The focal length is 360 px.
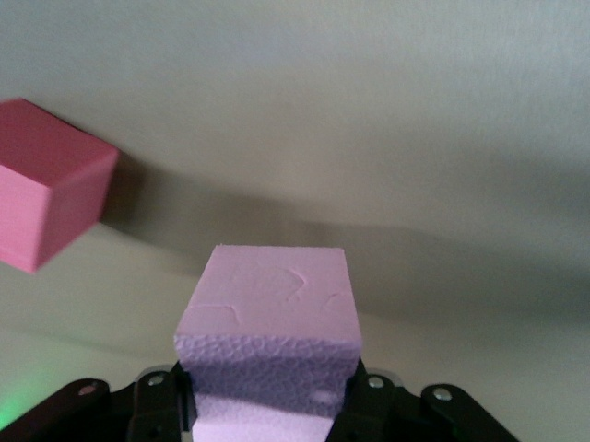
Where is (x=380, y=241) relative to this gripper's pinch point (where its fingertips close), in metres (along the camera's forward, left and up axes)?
(0.059, -0.062, 0.052)

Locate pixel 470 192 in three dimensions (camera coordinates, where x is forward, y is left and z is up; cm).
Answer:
(20.1, -9.8, 1.8)

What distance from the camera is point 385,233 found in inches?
8.66

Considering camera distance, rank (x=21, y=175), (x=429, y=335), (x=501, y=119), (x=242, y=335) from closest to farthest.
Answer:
(x=242, y=335) < (x=21, y=175) < (x=501, y=119) < (x=429, y=335)

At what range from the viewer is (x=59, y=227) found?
0.19 m

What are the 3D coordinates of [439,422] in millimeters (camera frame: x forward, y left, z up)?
(98, -39, -55)

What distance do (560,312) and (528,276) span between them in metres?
0.04

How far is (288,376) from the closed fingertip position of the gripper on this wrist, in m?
0.05

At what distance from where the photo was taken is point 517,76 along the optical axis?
0.558 ft

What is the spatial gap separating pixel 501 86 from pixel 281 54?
10.9 centimetres

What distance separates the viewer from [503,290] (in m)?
0.23

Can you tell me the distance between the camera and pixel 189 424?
0.12 m

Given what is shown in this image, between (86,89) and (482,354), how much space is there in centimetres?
31.2

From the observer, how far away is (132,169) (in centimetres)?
21.7

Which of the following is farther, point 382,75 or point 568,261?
point 568,261

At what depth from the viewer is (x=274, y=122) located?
19.4cm

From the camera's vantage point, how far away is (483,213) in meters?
0.21

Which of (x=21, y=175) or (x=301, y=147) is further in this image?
(x=301, y=147)

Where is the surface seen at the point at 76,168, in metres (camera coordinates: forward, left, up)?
(0.180, 0.112, 0.028)

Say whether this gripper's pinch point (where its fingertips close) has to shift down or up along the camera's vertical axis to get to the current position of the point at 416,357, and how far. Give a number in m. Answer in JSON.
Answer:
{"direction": "down", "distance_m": 0.039}

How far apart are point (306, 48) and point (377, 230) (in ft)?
0.36

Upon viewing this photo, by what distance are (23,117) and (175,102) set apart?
8.1cm

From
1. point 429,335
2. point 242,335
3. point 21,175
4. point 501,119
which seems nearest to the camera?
point 242,335

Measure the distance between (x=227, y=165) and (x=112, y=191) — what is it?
80 mm

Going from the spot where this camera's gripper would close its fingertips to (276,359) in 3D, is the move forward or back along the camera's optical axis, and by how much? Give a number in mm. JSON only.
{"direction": "back", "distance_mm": 49}

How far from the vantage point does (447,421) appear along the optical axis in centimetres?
9.5

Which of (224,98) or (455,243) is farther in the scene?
(455,243)
